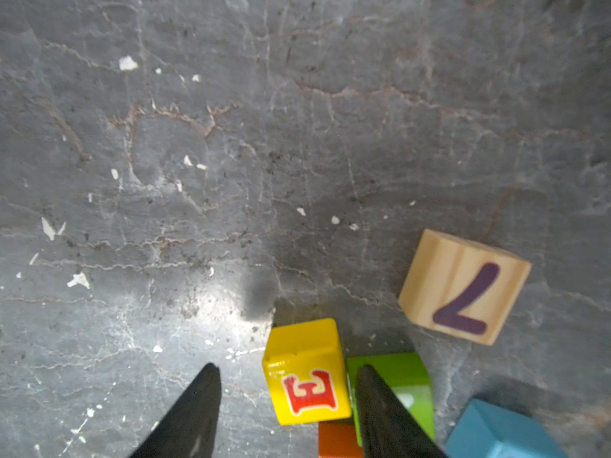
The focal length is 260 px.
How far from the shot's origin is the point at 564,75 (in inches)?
3.36

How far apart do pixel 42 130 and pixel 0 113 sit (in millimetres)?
18

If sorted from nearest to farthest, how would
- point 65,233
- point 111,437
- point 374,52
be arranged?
point 374,52, point 65,233, point 111,437

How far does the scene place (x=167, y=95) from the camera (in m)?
0.091

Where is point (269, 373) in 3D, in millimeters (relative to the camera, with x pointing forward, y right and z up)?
(95, -14, -50)

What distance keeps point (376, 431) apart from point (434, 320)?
38 millimetres

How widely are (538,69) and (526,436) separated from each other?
12.2 cm

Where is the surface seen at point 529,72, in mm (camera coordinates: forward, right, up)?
(85, 70, 46)

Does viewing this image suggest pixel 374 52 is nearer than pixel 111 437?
Yes

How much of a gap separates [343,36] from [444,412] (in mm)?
147

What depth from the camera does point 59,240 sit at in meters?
0.108

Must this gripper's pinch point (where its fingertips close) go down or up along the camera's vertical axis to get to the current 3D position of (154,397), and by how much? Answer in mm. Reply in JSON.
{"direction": "down", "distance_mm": 29}

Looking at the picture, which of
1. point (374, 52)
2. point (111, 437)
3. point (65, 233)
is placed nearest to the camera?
point (374, 52)

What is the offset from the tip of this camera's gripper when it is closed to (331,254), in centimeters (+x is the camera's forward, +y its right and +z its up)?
(0.8, 1.5, 4.1)

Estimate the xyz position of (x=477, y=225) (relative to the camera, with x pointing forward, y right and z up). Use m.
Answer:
(0.098, 0.063, 0.001)

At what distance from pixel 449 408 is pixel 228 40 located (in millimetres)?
164

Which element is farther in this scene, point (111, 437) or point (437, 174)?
point (111, 437)

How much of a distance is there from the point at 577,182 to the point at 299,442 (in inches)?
5.98

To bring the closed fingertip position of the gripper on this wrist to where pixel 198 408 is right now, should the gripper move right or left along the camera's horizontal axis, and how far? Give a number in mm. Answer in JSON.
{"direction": "left", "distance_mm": 26}

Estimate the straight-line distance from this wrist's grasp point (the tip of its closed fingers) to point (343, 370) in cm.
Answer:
1.9

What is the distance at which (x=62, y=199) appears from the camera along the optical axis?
103 mm

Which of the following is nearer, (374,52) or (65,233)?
(374,52)

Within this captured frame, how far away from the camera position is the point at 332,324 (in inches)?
4.12

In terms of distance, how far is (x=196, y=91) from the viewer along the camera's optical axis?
0.298 feet

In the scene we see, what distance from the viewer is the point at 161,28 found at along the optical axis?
3.40 inches

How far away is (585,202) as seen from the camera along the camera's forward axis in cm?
9.4

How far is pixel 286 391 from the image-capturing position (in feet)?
0.316
